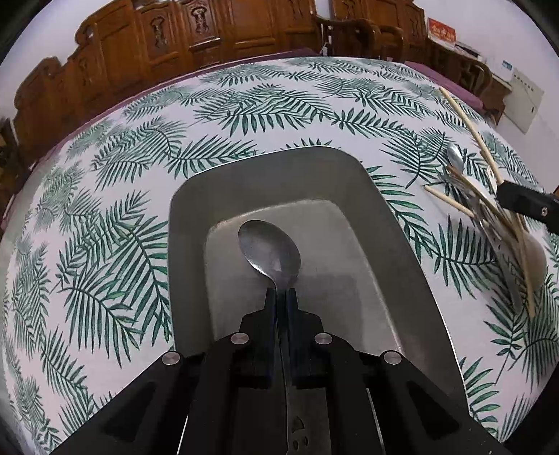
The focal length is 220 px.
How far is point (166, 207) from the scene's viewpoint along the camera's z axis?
0.197 meters

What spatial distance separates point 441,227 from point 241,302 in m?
0.182

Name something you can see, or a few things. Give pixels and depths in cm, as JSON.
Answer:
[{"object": "tray", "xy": [390, 225], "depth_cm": 11.6}]

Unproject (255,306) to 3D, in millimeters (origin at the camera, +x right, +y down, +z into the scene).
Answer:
(-16, 52, 139)

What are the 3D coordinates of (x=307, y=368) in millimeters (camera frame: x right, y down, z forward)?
(10, 49, 65)

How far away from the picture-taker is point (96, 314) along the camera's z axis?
13.8cm

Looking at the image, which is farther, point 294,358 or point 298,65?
point 298,65

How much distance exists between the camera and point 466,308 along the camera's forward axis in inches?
4.78

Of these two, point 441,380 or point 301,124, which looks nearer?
point 441,380

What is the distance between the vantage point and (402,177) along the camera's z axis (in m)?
0.198

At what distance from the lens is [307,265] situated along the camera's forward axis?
15.2 cm

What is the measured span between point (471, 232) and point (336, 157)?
0.521 ft

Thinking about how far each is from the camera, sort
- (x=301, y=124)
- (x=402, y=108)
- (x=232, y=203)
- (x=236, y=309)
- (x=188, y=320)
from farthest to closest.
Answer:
(x=402, y=108)
(x=301, y=124)
(x=232, y=203)
(x=236, y=309)
(x=188, y=320)

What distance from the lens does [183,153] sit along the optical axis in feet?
0.801

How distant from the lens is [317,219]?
0.172 metres

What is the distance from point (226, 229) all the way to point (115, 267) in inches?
4.61

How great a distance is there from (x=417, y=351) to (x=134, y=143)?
0.423 metres

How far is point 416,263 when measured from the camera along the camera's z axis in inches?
3.85
